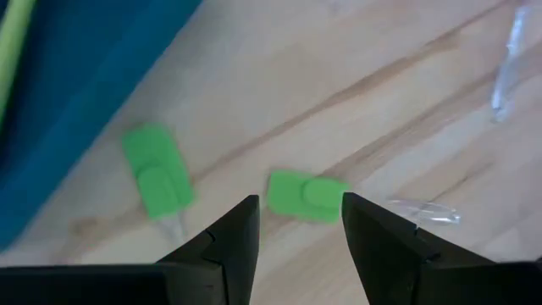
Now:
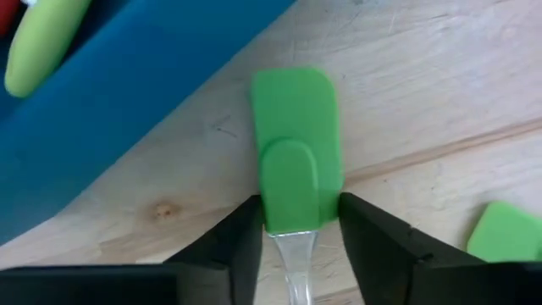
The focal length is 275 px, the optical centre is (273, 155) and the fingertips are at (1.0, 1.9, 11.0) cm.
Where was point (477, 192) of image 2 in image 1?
[268, 166]
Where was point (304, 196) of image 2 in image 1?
[165, 196]
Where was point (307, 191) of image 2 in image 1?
[167, 194]
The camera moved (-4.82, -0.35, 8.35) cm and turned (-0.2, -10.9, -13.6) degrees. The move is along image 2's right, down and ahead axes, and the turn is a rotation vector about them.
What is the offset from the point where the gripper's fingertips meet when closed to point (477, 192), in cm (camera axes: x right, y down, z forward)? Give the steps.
In image 1: (268, 166)
Lens distortion: small
Corrected for the turn = (268, 166) rotated by (0.2, 10.9, 13.6) degrees = (318, 170)
Parallax in x = 318 - 477 = -159 px
Pixels from centre = 318 - 273 = 45 px
Depth = (focal length · move right - pixels from centre · move ahead) / parallax = (275 · (-4.82) - 45 · 8.35) / (-159) = (-1325.5 - 375.75) / (-159) = -1701.25 / (-159) = 10.7 cm
Right of the camera = (x - centre x) · depth / focal length = (477 - 273) · 10.7 / 275 = 7.9 cm
Down from the camera = (y - centre y) · depth / focal length = (192 - 155) · 10.7 / 275 = 1.4 cm
Offset = (right, down, depth) - fingertips = (7.9, 1.4, 10.7) - (1.0, 1.9, 11.0) = (6.9, -0.5, -0.3) cm
Would closing now pinch that exact spot? no
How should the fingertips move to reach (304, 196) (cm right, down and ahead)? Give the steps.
In image 1: (165, 196)
Lens distortion: small
Corrected for the turn = (165, 196) rotated by (0.2, 10.9, 13.6) degrees = (215, 174)
Parallax in x = 215 - 304 = -89 px
Pixels from centre = 215 - 273 = -58 px
Depth = (focal length · move right - pixels from centre · move ahead) / parallax = (275 · (-4.82) - (-58) · 8.35) / (-89) = (-1325.5 - (-484.3)) / (-89) = -841.2 / (-89) = 9.5 cm
Right of the camera = (x - centre x) · depth / focal length = (304 - 273) · 9.5 / 275 = 1.1 cm
Down from the camera = (y - centre y) · depth / focal length = (196 - 155) · 9.5 / 275 = 1.4 cm
Offset = (right, down, depth) - fingertips = (1.1, 1.4, 9.5) - (1.0, 1.9, 11.0) = (0.1, -0.5, -1.5) cm
Would closing now pinch that exact spot? yes
